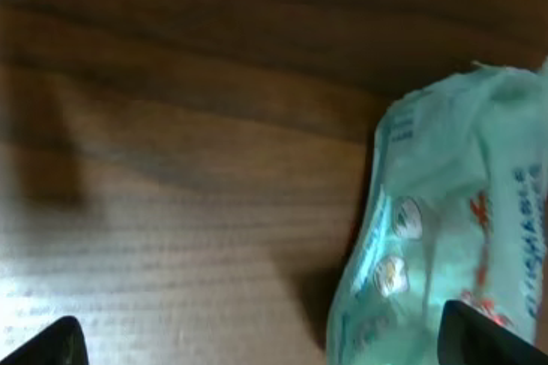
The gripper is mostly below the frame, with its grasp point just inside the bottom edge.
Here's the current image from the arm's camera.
> Quick one: fingertip distance to the green packet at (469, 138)?
7 centimetres from the fingertips.
